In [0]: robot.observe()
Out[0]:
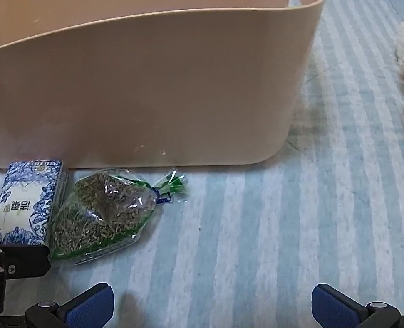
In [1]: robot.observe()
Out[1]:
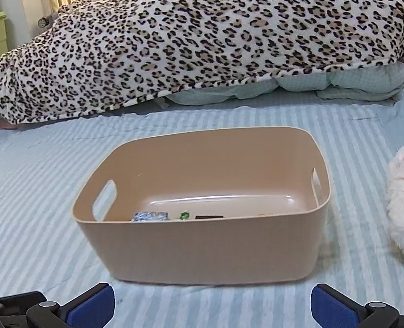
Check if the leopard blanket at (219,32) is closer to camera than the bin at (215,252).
No.
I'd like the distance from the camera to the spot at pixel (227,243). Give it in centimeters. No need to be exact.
30
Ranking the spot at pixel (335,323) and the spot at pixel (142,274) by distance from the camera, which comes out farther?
spot at pixel (142,274)
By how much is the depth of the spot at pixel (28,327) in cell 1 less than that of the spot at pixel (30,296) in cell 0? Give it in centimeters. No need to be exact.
9
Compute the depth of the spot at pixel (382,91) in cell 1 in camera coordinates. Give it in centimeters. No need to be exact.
73
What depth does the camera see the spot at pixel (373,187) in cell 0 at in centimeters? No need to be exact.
20
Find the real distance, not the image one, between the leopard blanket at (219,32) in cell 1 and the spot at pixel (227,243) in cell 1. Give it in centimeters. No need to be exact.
58
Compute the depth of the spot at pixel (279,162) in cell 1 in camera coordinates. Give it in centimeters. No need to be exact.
46
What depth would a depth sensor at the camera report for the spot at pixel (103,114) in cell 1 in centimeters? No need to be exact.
88
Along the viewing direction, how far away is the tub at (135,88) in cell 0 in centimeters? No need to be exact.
15
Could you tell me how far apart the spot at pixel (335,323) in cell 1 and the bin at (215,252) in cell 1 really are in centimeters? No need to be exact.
22
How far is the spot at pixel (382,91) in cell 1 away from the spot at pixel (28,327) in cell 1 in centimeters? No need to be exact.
89
